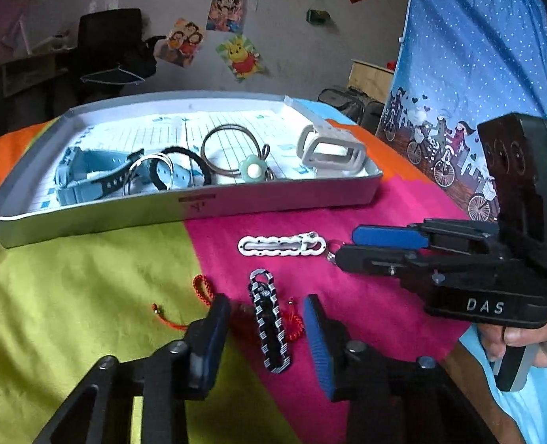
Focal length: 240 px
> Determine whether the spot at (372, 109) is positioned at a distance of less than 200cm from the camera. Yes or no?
yes
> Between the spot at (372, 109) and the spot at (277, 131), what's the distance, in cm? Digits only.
101.5
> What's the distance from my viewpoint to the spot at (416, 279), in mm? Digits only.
106
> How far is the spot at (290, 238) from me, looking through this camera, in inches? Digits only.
6.3
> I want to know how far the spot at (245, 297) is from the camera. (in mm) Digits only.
130
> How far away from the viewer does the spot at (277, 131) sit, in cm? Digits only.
30.4
